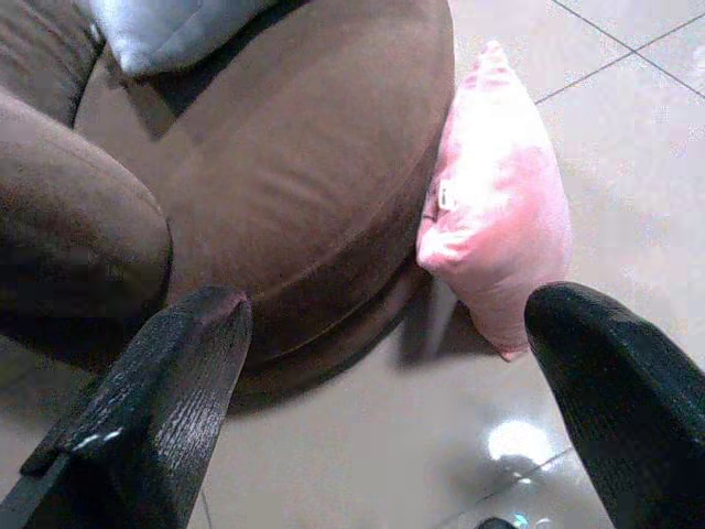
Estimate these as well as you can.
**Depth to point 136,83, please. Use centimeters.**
About 59.5 cm.

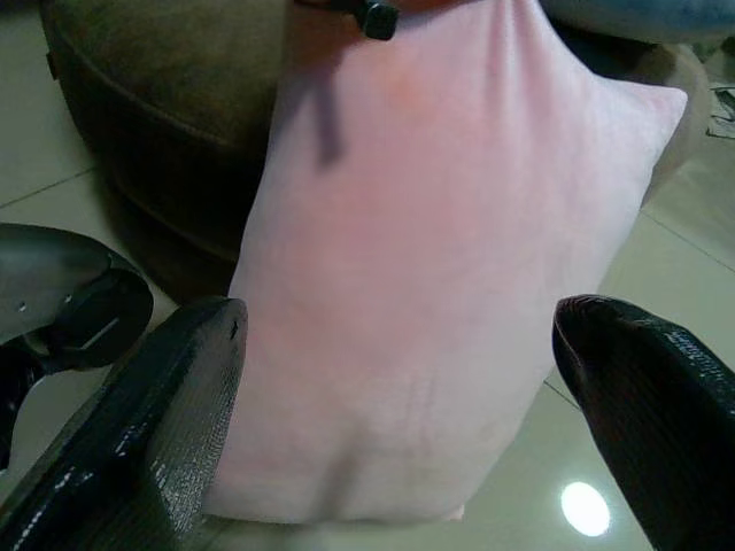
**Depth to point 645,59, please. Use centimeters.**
About 44.8 cm.

